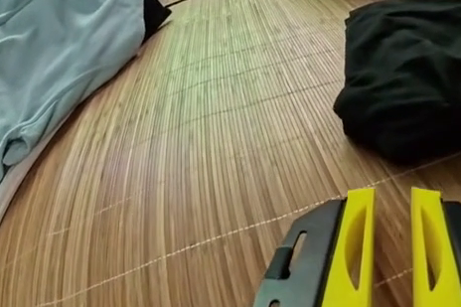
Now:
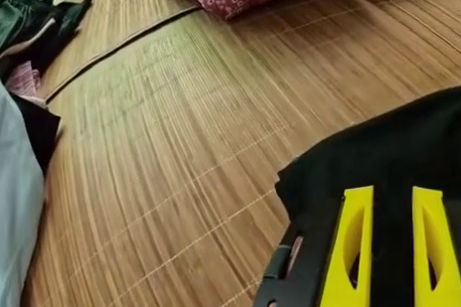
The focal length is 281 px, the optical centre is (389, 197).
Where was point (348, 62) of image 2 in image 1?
hidden
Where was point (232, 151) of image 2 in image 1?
[312, 31]
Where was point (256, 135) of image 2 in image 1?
[333, 27]
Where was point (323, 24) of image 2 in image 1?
out of view
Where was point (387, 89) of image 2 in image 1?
hidden
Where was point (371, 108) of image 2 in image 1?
hidden
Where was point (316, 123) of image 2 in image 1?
hidden
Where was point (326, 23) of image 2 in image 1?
out of view
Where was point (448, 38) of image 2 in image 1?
out of view
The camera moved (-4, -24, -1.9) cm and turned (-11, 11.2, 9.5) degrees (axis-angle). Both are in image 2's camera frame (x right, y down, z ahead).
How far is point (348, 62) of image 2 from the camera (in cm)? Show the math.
In image 1: hidden, so can't triangulate
Depth: about 42.1 cm
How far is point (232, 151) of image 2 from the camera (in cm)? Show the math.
In image 1: (312, 31)
Lens distortion: too large to triangulate
Depth: about 31.9 cm
